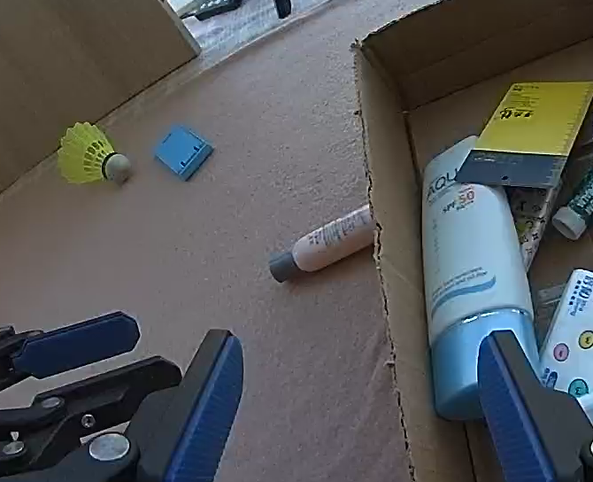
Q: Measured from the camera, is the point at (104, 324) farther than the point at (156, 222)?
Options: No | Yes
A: No
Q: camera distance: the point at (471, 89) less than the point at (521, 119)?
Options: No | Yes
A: No
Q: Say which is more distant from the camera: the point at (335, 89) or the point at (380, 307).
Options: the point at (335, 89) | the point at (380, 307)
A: the point at (335, 89)
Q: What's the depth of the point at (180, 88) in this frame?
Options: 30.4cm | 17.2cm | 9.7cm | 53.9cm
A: 53.9cm
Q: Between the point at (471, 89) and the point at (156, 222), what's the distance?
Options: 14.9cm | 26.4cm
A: 26.4cm
